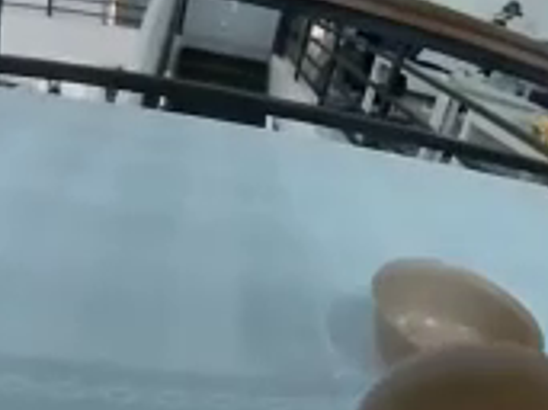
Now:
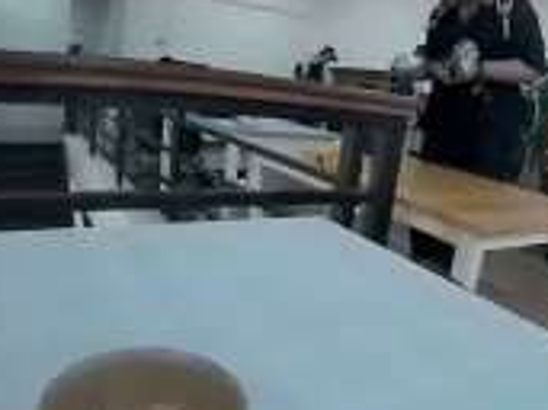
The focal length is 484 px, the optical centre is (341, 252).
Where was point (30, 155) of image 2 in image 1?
[235, 68]
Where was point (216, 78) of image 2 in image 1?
[482, 30]
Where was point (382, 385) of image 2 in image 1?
out of view
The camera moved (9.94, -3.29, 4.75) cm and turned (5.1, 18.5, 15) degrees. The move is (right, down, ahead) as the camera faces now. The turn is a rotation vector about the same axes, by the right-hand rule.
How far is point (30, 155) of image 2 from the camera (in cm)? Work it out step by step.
Same point in image 1: (235, 68)
Lens distortion: too large to triangulate
Estimated depth ≈ 511.5 cm
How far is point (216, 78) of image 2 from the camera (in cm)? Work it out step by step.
Same point in image 1: (482, 30)
Lens distortion: too large to triangulate
Estimated depth ≈ 79.9 cm
